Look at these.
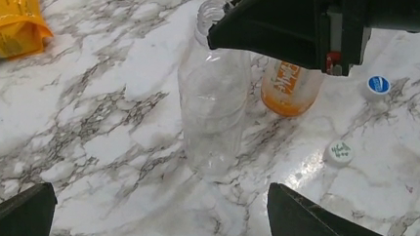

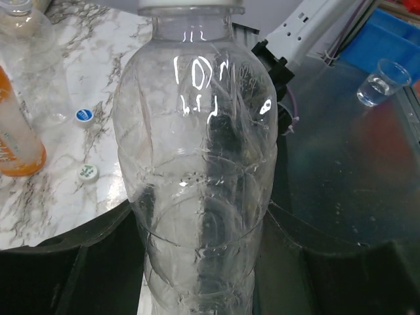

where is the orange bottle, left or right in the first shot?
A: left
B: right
B
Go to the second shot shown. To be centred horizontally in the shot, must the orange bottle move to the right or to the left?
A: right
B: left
A
